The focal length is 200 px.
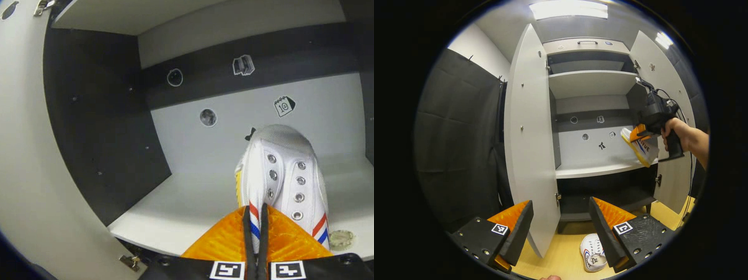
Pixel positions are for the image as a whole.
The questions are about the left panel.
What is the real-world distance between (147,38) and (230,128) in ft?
1.054

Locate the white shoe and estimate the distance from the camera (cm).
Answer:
(282, 174), 13.6 cm

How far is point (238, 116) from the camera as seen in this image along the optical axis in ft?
1.273

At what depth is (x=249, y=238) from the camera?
0.095m

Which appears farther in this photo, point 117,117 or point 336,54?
point 117,117

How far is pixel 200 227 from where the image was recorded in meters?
0.290

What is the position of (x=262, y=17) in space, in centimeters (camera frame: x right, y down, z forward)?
(12.3, -26.4, 28.8)

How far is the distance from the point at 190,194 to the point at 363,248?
33.9 cm

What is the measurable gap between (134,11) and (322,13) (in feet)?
1.182

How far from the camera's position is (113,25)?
33.5 centimetres

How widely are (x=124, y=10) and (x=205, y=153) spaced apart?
0.389 meters

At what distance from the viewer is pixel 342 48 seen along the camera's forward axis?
0.237 meters

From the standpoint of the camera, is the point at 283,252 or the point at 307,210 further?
the point at 307,210

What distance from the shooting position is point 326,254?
65 mm

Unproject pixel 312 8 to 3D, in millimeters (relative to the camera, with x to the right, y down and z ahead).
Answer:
(206, -283, 232)

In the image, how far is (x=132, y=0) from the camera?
0.832 feet

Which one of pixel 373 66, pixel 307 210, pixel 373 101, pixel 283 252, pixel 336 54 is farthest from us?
pixel 336 54

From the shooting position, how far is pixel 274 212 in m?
0.117
